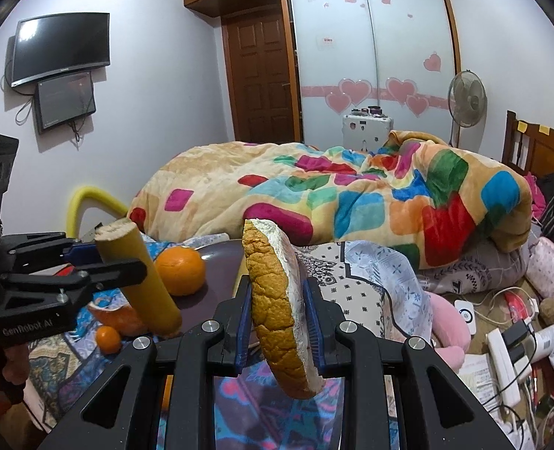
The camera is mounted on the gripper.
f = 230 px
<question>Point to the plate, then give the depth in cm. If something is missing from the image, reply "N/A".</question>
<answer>(216, 257), 32.3 cm</answer>
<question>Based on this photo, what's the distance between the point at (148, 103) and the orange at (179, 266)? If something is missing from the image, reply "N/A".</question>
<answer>178.7 cm</answer>
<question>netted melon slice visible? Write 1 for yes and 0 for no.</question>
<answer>1</answer>
